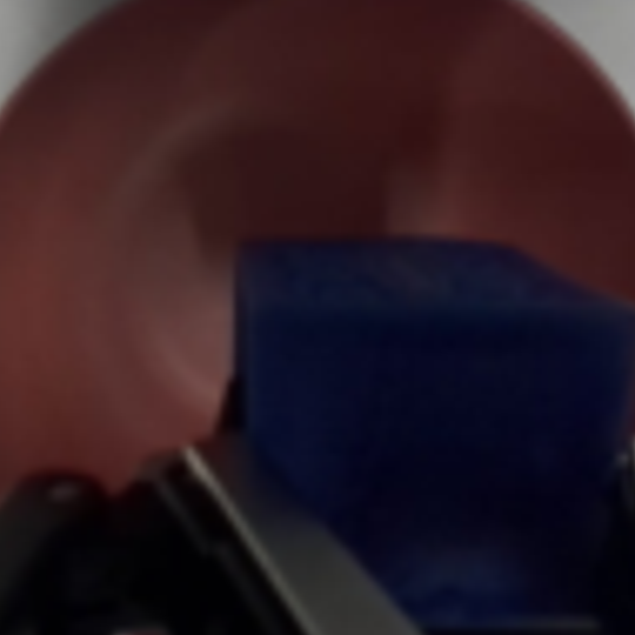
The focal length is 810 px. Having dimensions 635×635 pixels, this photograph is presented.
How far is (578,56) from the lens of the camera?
18.9 cm

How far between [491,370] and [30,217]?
128 mm

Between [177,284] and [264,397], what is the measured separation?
5.07 inches

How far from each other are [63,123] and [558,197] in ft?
0.421

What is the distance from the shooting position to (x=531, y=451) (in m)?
0.119

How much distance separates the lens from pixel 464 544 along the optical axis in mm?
122

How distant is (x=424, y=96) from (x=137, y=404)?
119mm

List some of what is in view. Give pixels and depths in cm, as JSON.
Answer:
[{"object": "bowl", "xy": [130, 250], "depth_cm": 22.9}, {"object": "cube", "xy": [437, 417], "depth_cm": 11.6}]

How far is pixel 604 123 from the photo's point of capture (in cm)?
19.9

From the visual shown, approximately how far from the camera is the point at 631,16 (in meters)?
0.246

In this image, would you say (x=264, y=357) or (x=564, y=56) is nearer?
(x=264, y=357)

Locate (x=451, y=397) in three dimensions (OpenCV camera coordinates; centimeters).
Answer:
(1.8, 1.1, 11.6)

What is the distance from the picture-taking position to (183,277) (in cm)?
23.6

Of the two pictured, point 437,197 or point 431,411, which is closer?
point 431,411

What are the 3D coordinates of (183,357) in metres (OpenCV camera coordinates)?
(-0.041, 0.012, 0.242)

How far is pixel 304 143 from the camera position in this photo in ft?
0.762

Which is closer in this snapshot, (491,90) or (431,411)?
(431,411)

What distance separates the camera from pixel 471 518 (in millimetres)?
121
